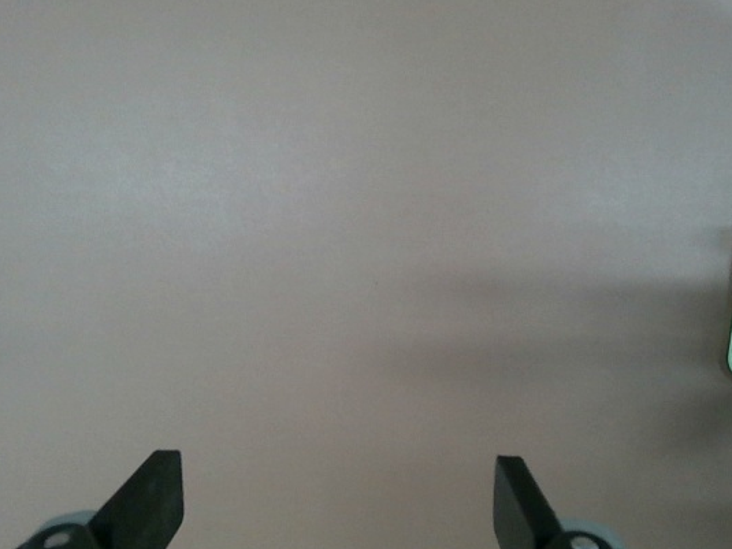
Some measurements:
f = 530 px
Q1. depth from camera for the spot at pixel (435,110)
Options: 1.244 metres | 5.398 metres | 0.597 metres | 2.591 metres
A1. 0.597 metres

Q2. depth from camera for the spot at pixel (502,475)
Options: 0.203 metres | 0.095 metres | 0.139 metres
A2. 0.139 metres

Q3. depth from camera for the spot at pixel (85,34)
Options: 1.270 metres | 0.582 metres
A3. 0.582 metres

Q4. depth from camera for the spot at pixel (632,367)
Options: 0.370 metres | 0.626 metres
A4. 0.626 metres

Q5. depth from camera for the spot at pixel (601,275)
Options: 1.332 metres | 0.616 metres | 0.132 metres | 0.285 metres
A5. 0.616 metres

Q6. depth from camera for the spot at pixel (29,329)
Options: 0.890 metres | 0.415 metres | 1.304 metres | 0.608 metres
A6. 0.608 metres

